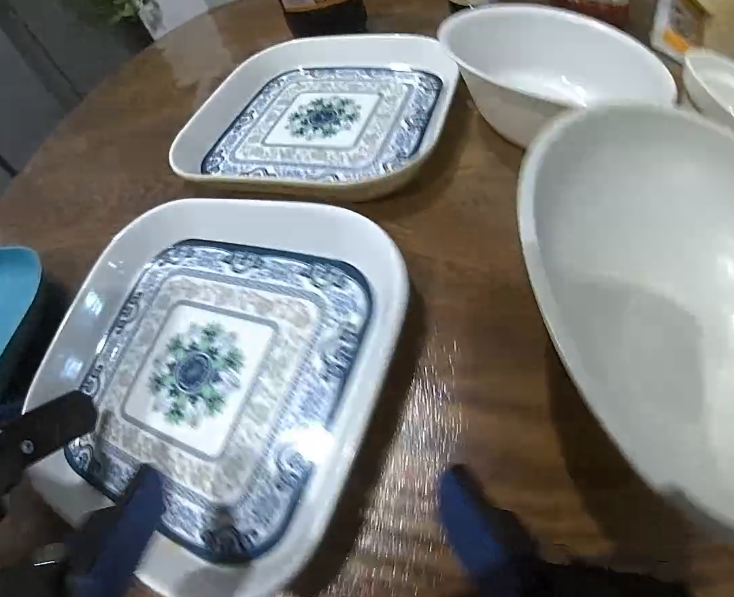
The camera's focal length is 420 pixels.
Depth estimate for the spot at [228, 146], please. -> Looks like 22.6 cm.
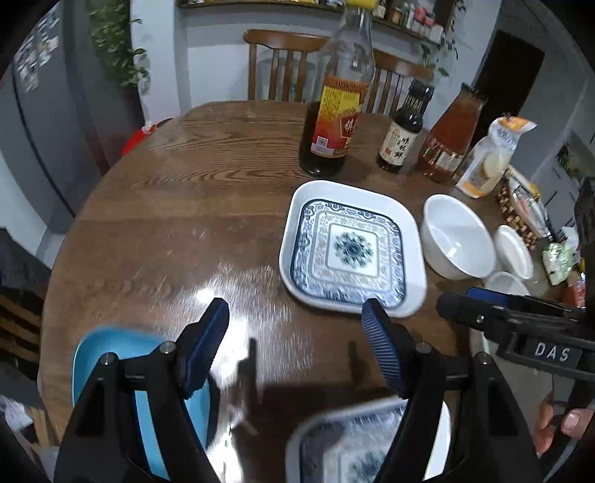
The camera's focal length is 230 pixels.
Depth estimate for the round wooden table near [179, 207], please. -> Looks like 23.7 cm.
